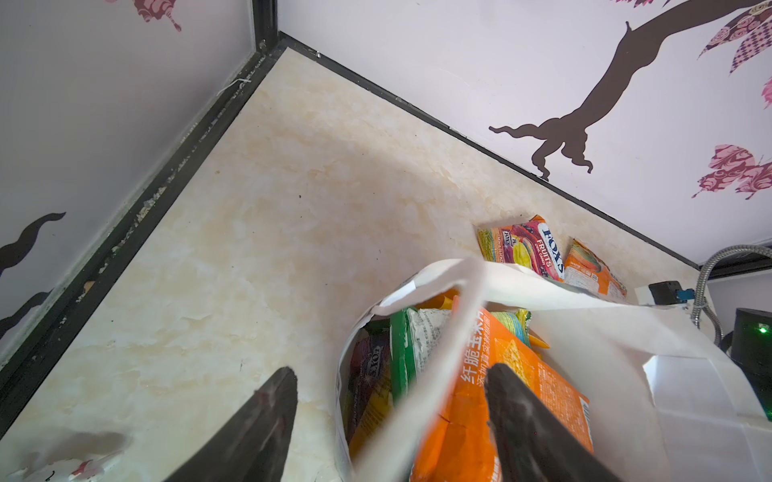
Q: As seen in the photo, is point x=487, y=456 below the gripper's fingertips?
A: yes
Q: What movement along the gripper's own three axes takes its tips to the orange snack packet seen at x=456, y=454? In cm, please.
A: right 3.6, down 7.6, forward 1.6
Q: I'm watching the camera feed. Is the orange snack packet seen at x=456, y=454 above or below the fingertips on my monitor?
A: below
